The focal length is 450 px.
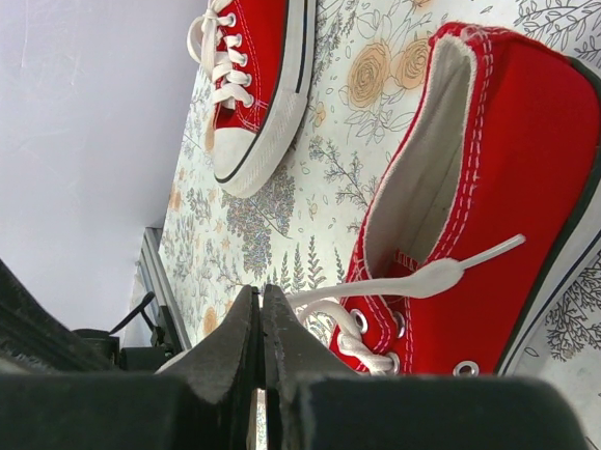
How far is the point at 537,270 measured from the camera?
0.14 meters

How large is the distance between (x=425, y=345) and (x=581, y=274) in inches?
2.46

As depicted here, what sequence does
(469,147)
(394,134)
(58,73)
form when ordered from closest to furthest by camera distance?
(469,147) < (394,134) < (58,73)

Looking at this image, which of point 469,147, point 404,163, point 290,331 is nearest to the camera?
point 290,331

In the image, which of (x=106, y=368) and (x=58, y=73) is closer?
(x=106, y=368)

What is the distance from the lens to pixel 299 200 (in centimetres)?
33.5

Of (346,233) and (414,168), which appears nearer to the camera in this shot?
(414,168)

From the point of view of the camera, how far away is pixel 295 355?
8.6cm

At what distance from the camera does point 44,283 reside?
29.30 inches

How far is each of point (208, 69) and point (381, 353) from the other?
27.8cm

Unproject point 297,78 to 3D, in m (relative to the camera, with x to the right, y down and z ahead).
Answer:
(-0.003, -0.106, 0.327)

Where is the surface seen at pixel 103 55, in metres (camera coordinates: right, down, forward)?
(-0.282, -0.242, 0.624)

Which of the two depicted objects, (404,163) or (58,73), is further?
(58,73)

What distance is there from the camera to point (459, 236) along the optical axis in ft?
0.46

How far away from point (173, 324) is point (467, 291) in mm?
489

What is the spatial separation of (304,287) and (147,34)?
0.50 meters

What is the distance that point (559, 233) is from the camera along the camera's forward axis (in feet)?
0.47

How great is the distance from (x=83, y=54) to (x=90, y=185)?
19.9 centimetres

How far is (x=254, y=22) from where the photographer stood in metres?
0.33

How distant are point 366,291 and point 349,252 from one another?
0.12 m

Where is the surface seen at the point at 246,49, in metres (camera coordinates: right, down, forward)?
(-0.041, -0.131, 0.335)

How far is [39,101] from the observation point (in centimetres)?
61.6

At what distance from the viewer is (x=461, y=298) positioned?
146 millimetres
